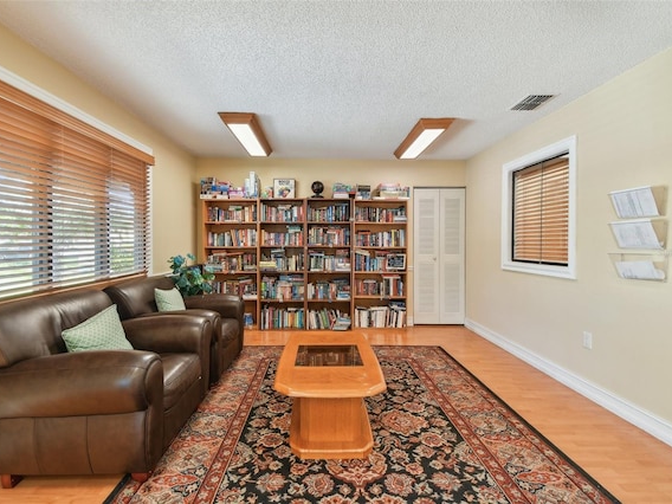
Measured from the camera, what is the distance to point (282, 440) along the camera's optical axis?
6.21 feet

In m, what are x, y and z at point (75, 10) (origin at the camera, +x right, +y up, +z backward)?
(-1.40, 1.30, -1.59)

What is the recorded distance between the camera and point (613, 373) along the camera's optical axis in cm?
239

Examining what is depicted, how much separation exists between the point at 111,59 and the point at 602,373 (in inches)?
167

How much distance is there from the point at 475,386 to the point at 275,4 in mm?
3071

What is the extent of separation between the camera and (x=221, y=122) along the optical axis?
3.13 metres

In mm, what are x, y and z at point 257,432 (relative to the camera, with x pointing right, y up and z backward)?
(-514, -1168, -1973)

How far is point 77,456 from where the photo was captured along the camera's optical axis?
1.43 m

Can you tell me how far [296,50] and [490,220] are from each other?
3.17m

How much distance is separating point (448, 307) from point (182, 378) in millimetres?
3880

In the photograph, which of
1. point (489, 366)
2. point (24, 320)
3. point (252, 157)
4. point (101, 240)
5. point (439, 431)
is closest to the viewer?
point (24, 320)

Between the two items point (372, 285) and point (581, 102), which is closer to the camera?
point (581, 102)

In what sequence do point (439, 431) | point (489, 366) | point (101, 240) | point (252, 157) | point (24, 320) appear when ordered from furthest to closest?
point (252, 157)
point (489, 366)
point (101, 240)
point (439, 431)
point (24, 320)

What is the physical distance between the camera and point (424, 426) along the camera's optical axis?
2085 millimetres

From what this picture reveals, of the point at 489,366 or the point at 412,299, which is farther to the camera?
the point at 412,299

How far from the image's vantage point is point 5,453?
4.64ft

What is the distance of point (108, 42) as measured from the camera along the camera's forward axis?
1852mm

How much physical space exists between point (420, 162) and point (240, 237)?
113 inches

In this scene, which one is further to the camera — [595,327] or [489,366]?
[489,366]

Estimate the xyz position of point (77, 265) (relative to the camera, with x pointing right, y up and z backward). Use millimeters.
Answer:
(-1939, -102, -2221)

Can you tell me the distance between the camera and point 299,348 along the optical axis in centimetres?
232

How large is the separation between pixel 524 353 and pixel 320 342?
7.56 feet

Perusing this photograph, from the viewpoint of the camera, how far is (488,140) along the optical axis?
3.80 meters
